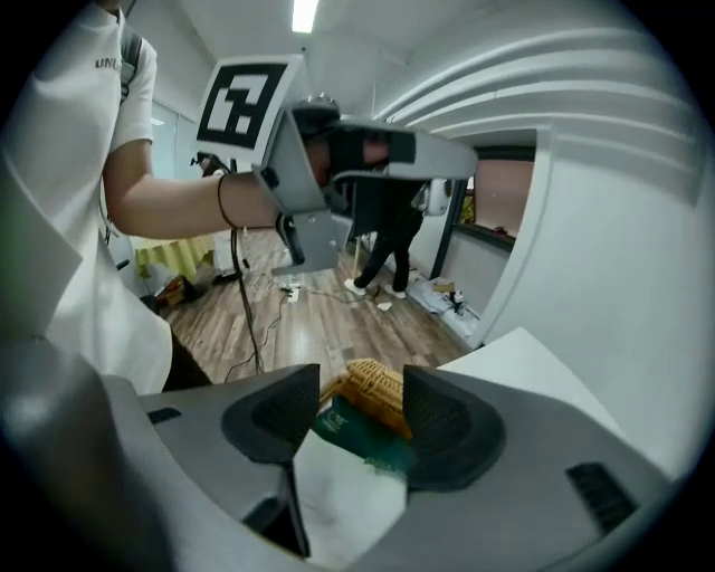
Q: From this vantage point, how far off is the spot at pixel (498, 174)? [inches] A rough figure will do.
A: It's roughly 42 in from the lens.
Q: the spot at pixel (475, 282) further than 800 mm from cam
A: yes
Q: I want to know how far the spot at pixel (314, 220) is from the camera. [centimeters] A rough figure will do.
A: 13 cm.
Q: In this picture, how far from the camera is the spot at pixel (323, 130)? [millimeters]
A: It's roughly 105 mm from the lens.
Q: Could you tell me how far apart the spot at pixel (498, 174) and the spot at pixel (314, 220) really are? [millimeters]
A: 1851 mm
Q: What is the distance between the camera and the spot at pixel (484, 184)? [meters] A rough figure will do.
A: 1.26 m.
